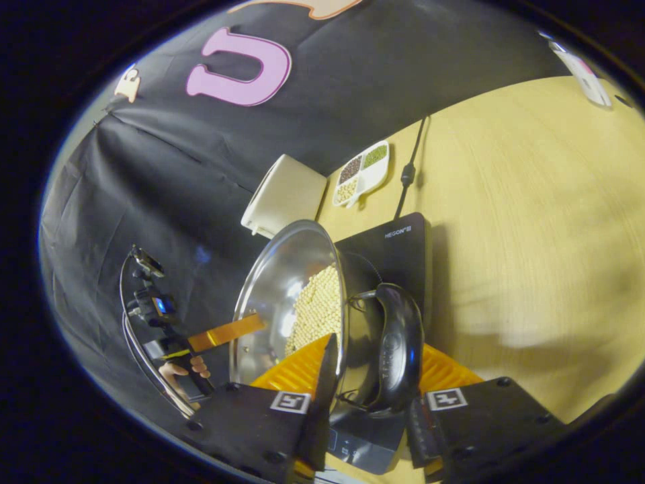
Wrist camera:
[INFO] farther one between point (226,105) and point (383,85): Point (226,105)
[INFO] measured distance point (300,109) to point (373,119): 0.156 m
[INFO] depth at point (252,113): 0.391 m
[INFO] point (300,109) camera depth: 0.376 m
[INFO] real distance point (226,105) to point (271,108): 0.119 m
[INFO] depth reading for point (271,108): 0.375 m
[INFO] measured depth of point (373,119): 0.383 m
